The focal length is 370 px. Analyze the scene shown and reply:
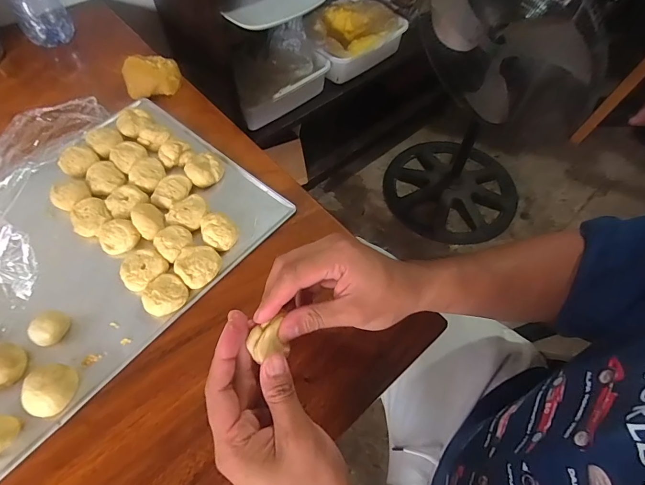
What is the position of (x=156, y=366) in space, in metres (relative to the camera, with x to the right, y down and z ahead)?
(-0.172, 0.128, 0.381)

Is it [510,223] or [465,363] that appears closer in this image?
[465,363]

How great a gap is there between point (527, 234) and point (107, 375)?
1.409 meters

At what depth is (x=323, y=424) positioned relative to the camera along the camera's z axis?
35.6 cm

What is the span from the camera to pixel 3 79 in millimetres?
654

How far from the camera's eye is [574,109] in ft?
5.206

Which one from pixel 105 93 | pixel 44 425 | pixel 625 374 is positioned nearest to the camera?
pixel 625 374

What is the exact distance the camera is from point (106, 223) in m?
0.449

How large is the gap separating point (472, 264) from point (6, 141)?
597 millimetres

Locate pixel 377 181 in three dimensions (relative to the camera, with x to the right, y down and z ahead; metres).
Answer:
(0.219, -0.242, 1.478)

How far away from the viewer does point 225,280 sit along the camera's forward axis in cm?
42.7

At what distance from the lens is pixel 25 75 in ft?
2.177

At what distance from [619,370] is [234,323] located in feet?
0.930

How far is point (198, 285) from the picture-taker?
419 millimetres

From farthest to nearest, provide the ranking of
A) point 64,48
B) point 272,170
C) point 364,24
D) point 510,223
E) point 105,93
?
1. point 510,223
2. point 364,24
3. point 64,48
4. point 105,93
5. point 272,170

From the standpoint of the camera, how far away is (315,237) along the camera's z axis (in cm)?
47.2

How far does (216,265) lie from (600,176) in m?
1.739

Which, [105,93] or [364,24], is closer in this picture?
[105,93]

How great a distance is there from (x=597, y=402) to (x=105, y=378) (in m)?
0.430

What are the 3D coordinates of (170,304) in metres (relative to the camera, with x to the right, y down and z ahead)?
(-0.165, 0.067, 0.401)

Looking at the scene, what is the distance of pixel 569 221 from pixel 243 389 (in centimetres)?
154.3

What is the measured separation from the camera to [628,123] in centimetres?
162.6

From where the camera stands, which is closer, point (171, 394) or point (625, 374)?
point (625, 374)
